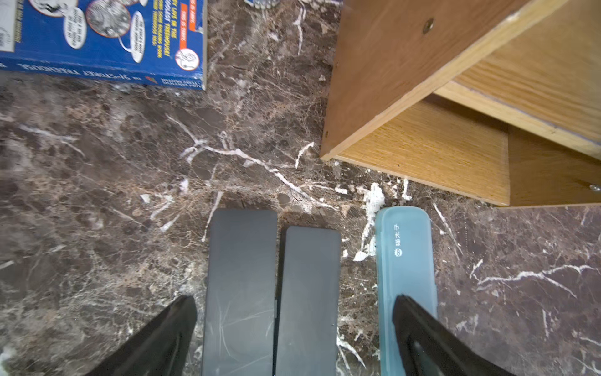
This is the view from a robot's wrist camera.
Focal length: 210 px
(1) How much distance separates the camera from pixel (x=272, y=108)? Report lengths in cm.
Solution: Around 27.3 cm.
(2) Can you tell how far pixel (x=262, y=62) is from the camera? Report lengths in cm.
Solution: Its depth is about 27.7 cm.
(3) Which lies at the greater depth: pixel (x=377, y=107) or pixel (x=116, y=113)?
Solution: Pixel (x=116, y=113) is more distant.
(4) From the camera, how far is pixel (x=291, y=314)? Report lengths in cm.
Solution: Estimated at 22.1 cm.
